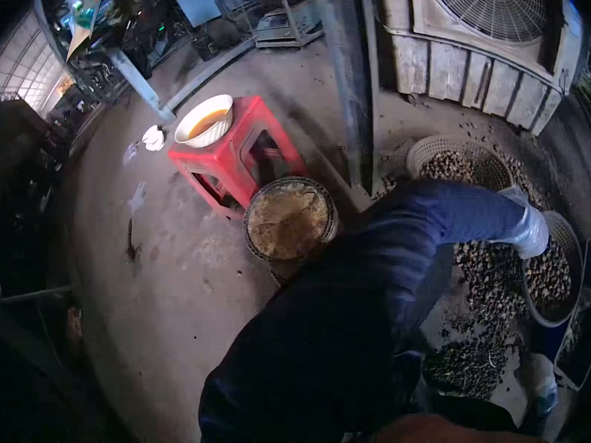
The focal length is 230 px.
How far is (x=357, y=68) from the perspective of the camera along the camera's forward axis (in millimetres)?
450

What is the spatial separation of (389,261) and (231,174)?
560 millimetres

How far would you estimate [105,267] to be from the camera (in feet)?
3.913

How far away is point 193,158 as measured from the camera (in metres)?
0.623

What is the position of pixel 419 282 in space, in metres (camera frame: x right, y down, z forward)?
(0.137, 0.067, 0.218)

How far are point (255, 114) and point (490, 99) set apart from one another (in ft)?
3.668

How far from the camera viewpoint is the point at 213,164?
1.988ft

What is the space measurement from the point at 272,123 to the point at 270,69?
4.600 feet

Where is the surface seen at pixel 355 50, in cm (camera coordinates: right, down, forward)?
(13.6, -39.7, 40.4)

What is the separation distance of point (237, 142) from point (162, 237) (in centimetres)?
90.4

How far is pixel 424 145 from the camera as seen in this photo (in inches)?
31.04

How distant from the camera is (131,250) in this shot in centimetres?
122.6

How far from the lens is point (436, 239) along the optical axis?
227mm

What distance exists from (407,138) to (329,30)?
30.68 inches

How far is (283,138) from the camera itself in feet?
2.663

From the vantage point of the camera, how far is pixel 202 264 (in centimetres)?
103.7

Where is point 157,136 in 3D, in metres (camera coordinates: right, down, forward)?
(-1.174, -0.726, 1.577)

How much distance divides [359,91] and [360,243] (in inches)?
19.15
